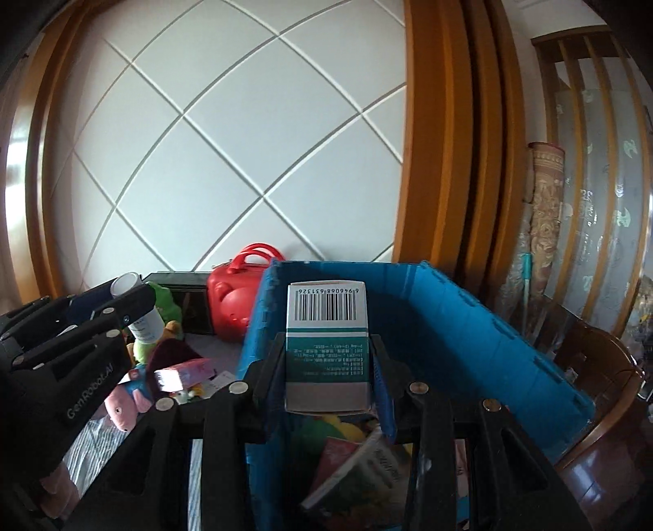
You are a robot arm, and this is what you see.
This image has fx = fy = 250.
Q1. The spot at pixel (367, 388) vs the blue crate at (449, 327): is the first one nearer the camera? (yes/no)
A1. yes

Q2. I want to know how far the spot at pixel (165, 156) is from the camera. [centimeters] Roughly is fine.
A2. 65 centimeters

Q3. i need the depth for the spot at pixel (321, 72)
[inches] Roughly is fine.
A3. 24 inches

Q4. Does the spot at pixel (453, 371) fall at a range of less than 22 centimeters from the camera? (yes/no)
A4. no

